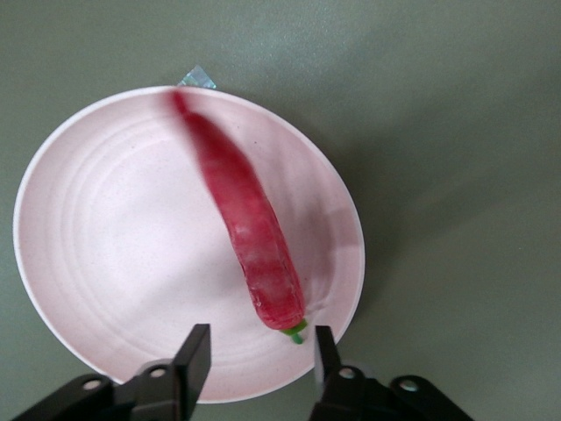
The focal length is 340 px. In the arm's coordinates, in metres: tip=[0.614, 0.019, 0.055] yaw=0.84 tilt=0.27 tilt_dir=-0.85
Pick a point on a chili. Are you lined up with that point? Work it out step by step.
Chili: pixel (245, 233)
Where the gripper would land: (266, 308)
Error right in the image ≈ -0.009 m
Error up in the image ≈ 0.044 m
Image right, in the arm's axes = (cos(yaw), sin(yaw)) = (cos(0.84), sin(0.84)) = (0.667, 0.745)
Image up, in the arm's axes = (-sin(yaw), cos(yaw)) = (-0.745, 0.667)
Move = error right × image right + error up × image up = -0.009 × (0.667, 0.745) + 0.044 × (-0.745, 0.667) = (-0.039, 0.023) m
Goal = tip + move = (0.614, 0.019) + (-0.039, 0.023) = (0.575, 0.042) m
Length of the move = √((-0.039)² + 0.023²) = 0.045 m
Lined up (within 0.02 m)? 0.045 ≥ 0.02, so no
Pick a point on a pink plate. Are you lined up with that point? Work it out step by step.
Pink plate: pixel (104, 255)
Where the gripper would land: (266, 308)
Error right in the image ≈ -0.102 m
Error up in the image ≈ 0.021 m
Image right, in the arm's axes = (cos(yaw), sin(yaw)) = (cos(0.84), sin(0.84)) = (0.667, 0.745)
Image up, in the arm's axes = (-sin(yaw), cos(yaw)) = (-0.745, 0.667)
Move = error right × image right + error up × image up = -0.102 × (0.667, 0.745) + 0.021 × (-0.745, 0.667) = (-0.084, -0.062) m
Goal = tip + move = (0.614, 0.019) + (-0.084, -0.062) = (0.530, -0.043) m
Length of the move = √((-0.084)² + (-0.062)²) = 0.104 m
Lined up (within 0.02 m)? 0.104 ≥ 0.02, so no
